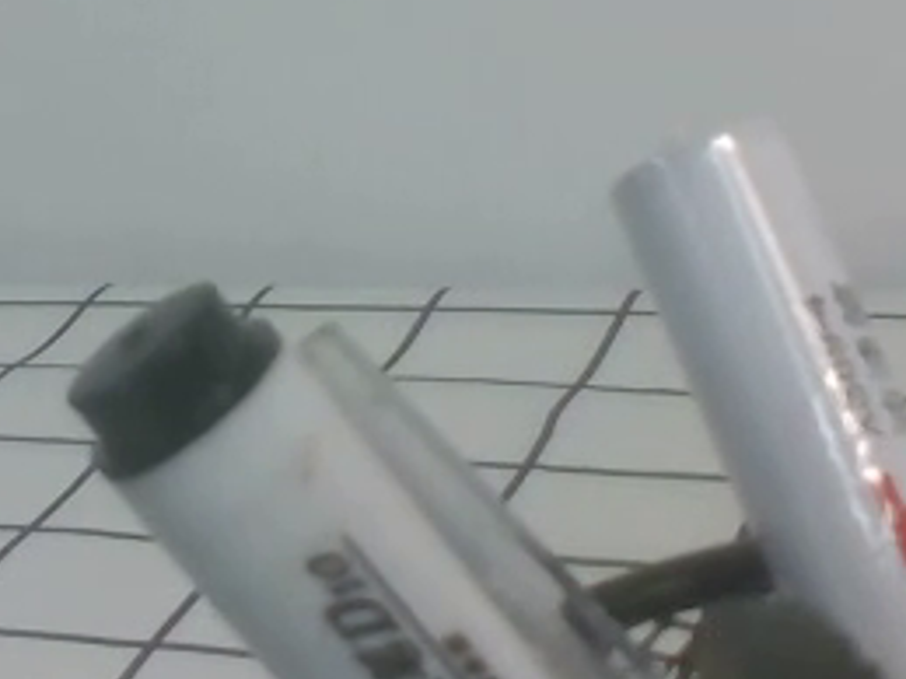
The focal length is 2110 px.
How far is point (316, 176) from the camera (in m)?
0.56
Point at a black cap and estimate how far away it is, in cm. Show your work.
Location: (176, 383)
Endpoints: (97, 446), (231, 313)
Span in the image = √((231 - 97)² + (446 - 313)²) = 189 px
True span ≈ 1.3 cm
Distance from the camera = focal length × true span / span in the image = 2110 × 1.3 / 189 = 14.5 cm
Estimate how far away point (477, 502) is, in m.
0.16
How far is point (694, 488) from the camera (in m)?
0.43
